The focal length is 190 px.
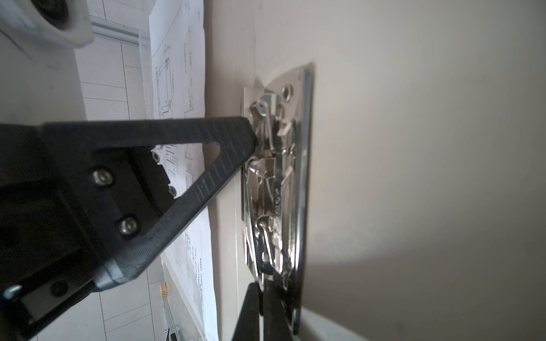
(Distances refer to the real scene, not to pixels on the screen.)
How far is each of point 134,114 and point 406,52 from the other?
761 mm

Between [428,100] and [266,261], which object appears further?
[266,261]

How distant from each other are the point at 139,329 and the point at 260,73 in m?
0.918

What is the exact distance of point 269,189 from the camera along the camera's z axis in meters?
0.088

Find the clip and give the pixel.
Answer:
[277,182]

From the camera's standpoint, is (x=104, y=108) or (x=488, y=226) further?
(x=104, y=108)

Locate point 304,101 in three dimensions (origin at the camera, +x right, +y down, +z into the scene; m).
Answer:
(0.013, -0.024, 0.061)

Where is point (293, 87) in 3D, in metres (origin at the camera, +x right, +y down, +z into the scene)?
(0.010, -0.030, 0.065)

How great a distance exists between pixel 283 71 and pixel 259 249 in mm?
76

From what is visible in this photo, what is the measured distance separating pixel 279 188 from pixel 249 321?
47mm

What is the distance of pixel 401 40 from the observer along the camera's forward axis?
42 millimetres

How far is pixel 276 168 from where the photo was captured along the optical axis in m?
0.081

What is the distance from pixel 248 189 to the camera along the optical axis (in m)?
0.103

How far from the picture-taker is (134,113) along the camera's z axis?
624 millimetres

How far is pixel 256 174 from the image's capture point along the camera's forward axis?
0.316ft

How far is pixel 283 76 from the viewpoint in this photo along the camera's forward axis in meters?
0.069

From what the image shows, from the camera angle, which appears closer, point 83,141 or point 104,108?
point 83,141

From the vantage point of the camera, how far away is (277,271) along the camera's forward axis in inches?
3.52
